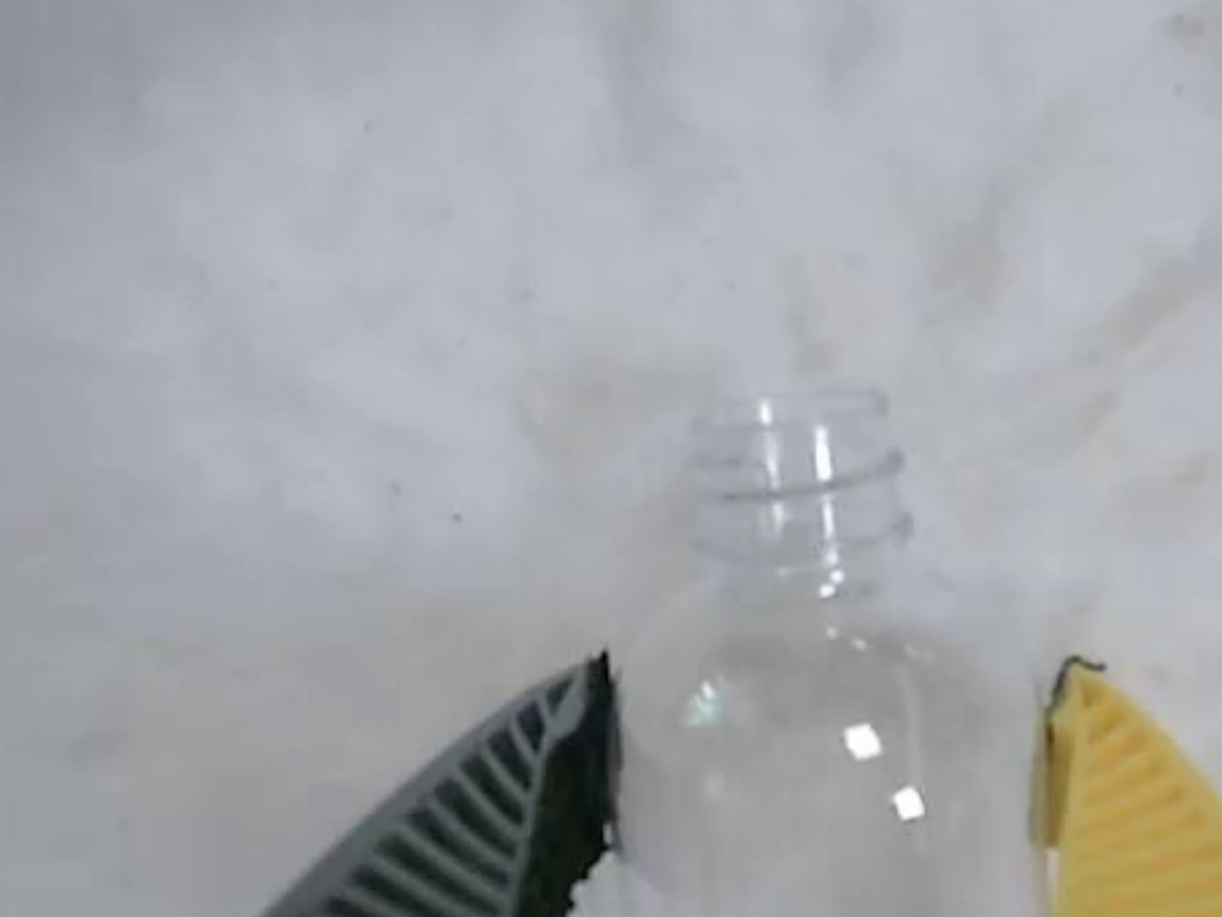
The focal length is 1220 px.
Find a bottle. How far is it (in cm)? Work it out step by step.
Position in the image: (834, 891)
Edges: (620, 774), (1028, 774)
Span in pixels = 1028 − 620 = 408 px
Actual span ≈ 4.5 cm
Distance from the camera = focal length × actual span ÷ span in pixels = 1220 × 4.5 ÷ 408 = 13.5 cm
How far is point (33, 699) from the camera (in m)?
0.147
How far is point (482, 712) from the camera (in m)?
0.142
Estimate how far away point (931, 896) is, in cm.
13.5
